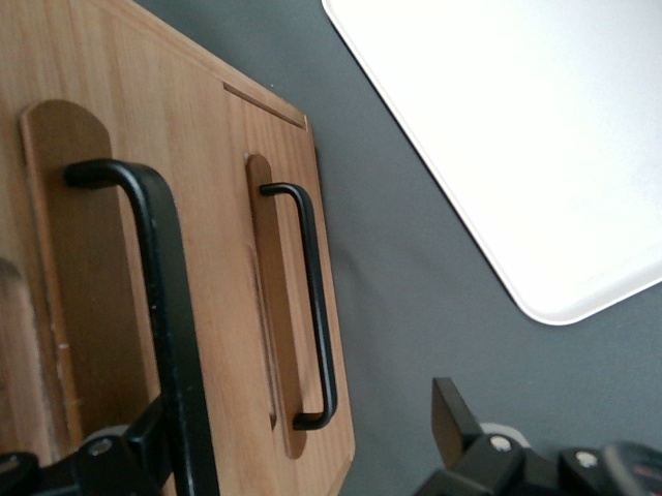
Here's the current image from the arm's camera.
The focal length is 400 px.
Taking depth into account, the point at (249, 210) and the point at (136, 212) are 13.0 cm apart.
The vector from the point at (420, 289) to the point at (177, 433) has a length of 28.5 cm.
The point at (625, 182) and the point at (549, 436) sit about 22.9 cm from each other.
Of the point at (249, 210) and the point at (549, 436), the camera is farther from the point at (549, 436).
